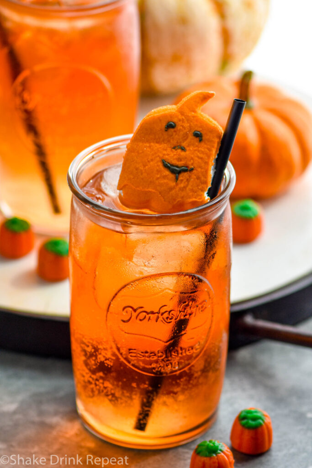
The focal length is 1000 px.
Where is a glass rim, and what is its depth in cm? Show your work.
Location: (132, 215)
Edge pixels: (67, 174), (220, 203)
Apparent size = sqrt((220 - 67)**2 + (203 - 174)**2) = 156 px
Real size ~ 6.6 cm
Distance = focal length * real size / apparent size = 1000 * 6.6 / 156 = 42.3 cm
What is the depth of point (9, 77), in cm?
54.5
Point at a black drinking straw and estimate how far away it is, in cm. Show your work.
Location: (211, 193)
Edge pixels: (141, 429), (241, 99)
Apparent size = sqrt((241 - 141)**2 + (429 - 99)**2) = 345 px
Real size ~ 14.8 cm
Distance = focal length * real size / apparent size = 1000 * 14.8 / 345 = 42.9 cm
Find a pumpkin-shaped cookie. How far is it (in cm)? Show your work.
Location: (171, 157)
Edge pixels: (141, 208), (208, 92)
Apparent size = sqrt((208 - 141)**2 + (208 - 92)**2) = 134 px
Real size ~ 5.6 cm
Distance = focal length * real size / apparent size = 1000 * 5.6 / 134 = 41.8 cm
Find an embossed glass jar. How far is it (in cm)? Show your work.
Location: (148, 311)
Edge pixels: (129, 135), (157, 446)
Apparent size = sqrt((157 - 129)**2 + (446 - 135)**2) = 312 px
Real size ~ 13.8 cm
Distance = focal length * real size / apparent size = 1000 * 13.8 / 312 = 44.2 cm
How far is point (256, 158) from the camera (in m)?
0.617
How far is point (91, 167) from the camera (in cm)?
45.5
